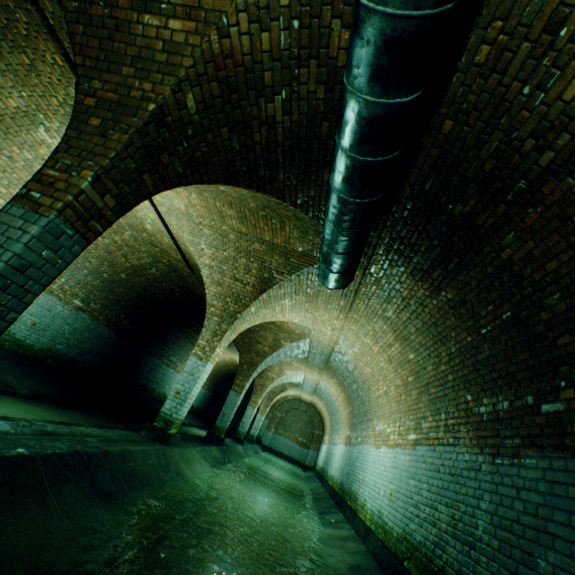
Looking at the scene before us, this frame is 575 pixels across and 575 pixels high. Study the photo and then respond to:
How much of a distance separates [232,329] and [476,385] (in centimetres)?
518

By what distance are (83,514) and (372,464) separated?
21.8ft

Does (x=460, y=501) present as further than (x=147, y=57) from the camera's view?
Yes

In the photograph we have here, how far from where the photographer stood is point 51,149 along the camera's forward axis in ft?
19.1

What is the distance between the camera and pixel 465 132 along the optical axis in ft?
9.50

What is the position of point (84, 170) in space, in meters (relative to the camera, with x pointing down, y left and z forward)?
(-1.06, 1.83, 2.60)

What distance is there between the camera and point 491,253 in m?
3.33

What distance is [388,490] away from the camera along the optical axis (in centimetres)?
574

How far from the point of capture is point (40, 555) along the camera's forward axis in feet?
6.94

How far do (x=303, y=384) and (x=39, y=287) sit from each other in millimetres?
17160

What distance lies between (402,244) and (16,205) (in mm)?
4629

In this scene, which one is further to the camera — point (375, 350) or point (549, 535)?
point (375, 350)

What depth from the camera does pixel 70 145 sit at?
273cm

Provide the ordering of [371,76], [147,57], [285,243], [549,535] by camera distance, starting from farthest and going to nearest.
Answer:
[285,243] > [147,57] > [549,535] > [371,76]

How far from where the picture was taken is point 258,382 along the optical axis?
1600 cm

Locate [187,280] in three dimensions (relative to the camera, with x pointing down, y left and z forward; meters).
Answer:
(-0.24, 3.50, 10.03)

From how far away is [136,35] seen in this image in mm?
2711

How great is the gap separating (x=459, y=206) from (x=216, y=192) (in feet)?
13.1

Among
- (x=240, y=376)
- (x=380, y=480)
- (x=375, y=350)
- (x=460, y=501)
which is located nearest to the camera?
(x=460, y=501)

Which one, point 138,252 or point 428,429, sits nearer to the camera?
point 428,429

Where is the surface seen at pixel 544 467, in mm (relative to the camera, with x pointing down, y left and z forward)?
(1543, -2205, 2463)

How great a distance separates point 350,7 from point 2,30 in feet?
16.9

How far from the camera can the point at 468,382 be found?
3988 mm
